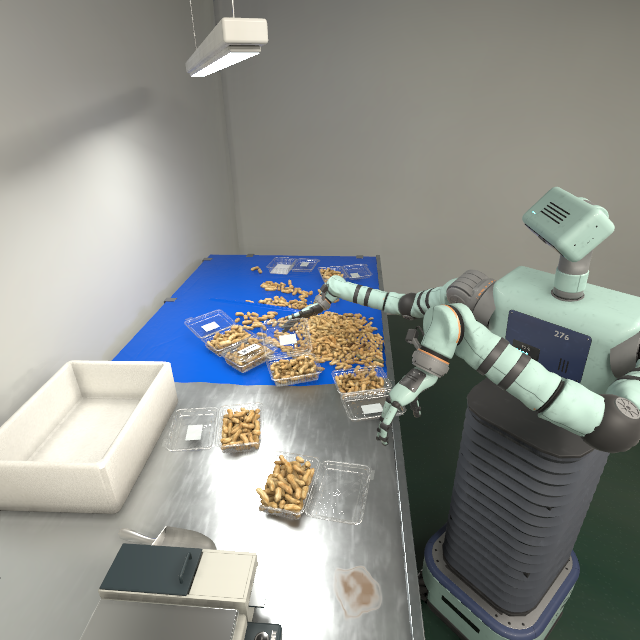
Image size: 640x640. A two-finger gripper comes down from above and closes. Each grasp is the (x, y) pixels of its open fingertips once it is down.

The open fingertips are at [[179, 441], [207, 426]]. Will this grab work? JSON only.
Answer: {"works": true}

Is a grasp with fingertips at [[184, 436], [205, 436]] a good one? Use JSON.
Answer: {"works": true}

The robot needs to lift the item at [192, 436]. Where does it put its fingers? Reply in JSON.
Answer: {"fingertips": [[183, 437], [205, 435]]}

